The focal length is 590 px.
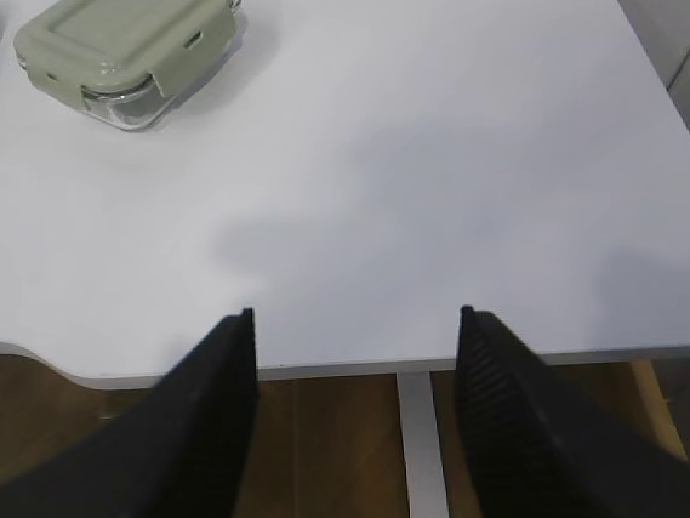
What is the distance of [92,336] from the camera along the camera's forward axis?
0.336 meters

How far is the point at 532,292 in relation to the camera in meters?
0.353

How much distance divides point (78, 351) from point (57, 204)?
10.8 centimetres

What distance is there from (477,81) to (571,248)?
0.523 ft

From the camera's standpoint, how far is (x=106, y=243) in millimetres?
370

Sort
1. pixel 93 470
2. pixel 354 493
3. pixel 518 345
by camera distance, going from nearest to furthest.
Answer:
pixel 93 470
pixel 518 345
pixel 354 493

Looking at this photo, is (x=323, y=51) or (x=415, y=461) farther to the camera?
(x=415, y=461)

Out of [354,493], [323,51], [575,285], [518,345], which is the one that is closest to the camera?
[518,345]

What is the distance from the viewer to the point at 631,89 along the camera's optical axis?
1.479ft

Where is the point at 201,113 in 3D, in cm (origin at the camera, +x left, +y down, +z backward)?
(10.4, -10.6, -43.2)

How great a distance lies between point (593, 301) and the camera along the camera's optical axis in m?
0.350

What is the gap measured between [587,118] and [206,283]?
0.973 feet

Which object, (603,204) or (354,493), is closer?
(603,204)

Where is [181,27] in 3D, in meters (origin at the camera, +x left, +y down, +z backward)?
(0.109, -0.155, -0.396)

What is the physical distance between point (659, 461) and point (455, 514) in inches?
45.56

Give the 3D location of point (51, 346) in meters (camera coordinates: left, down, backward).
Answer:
(0.159, 0.047, -0.332)

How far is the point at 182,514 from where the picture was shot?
0.254 ft

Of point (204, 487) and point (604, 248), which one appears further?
point (604, 248)

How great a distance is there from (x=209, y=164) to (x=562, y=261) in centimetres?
23.9

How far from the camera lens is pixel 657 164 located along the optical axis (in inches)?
16.09

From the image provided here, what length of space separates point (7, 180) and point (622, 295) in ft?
1.292

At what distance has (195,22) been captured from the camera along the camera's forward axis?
0.400 metres

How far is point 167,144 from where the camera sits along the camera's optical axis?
415 millimetres
